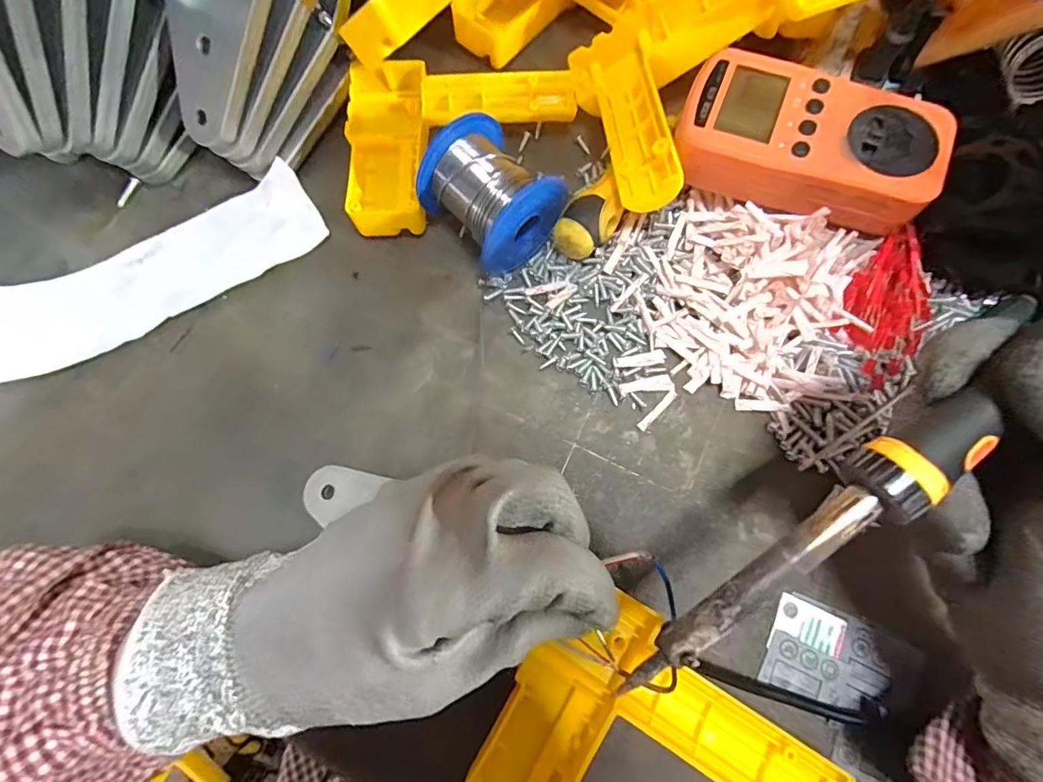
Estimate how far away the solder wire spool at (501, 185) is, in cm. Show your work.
Edges: (435, 134), (545, 245)
Physical size ≈ 9.1 cm
Size in pixels = √((545 − 435)² + (245 − 134)²) = 156 px
Focal length ≈ 480 px
Distance = focal length × physical size ÷ size in pixels = 480 × 9.1 ÷ 156 = 28.0 cm
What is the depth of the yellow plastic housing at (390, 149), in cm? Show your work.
Edges: (387, 61), (387, 236)
Physical size ≈ 11.4 cm
Size in pixels = 236 − 61 = 175 px
Distance = focal length × physical size ÷ size in pixels = 480 × 11.4 ÷ 175 = 31.3 cm
